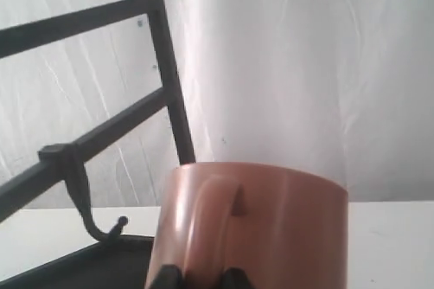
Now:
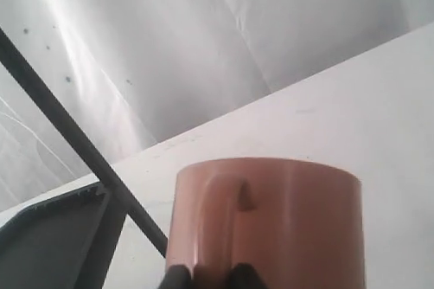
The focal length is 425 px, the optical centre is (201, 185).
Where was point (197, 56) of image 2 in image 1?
[292, 138]
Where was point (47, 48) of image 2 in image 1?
hidden
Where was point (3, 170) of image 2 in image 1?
hidden
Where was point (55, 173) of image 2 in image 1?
[127, 203]
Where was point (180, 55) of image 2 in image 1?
[276, 133]
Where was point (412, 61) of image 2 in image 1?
out of view
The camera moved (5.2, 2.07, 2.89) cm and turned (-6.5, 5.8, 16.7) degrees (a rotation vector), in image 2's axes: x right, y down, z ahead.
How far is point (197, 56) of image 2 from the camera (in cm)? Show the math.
In image 1: (292, 138)
Lens distortion: small
With the camera's turn undone = (292, 138) rotated by (6.5, -5.8, -16.7) degrees = (225, 72)
Disparity in x = 225 - 197 = 28 px
Pixels from centre = 225 - 201 = 24 px
Depth = (focal length * move right - pixels from centre * move ahead) / disparity = (425 * 5.2 - 24 * 2.89) / 28 = (2210 - 69.36) / 28 = 2140.64 / 28 = 76.5 cm
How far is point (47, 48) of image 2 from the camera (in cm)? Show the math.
In image 1: hidden, so can't triangulate
Depth by eye: about 77.9 cm
